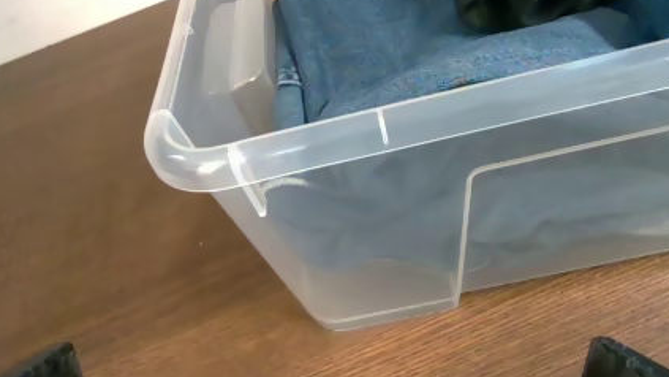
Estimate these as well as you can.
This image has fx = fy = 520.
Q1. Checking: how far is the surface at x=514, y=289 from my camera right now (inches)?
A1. About 9.6 inches.

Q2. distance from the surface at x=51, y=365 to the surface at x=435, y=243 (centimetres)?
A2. About 14.6 centimetres.

